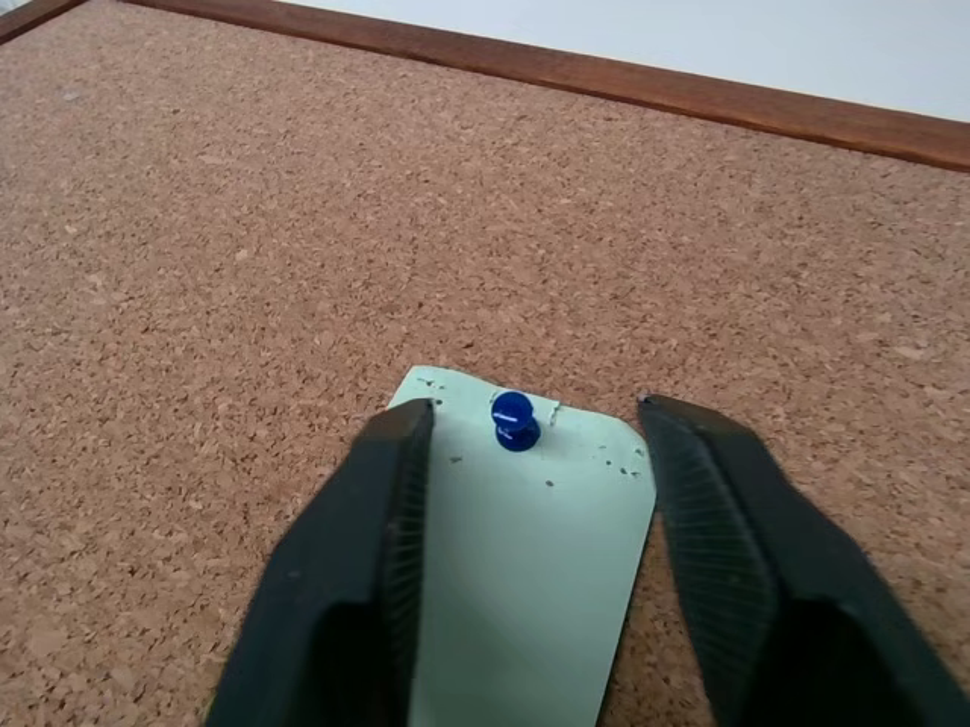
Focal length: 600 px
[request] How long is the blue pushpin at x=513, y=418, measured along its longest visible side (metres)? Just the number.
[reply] 0.011
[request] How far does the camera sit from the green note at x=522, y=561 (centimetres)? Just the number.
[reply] 9.5
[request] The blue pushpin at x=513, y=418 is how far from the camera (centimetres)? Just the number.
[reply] 10.6
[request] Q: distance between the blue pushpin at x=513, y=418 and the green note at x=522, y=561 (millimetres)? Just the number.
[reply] 25
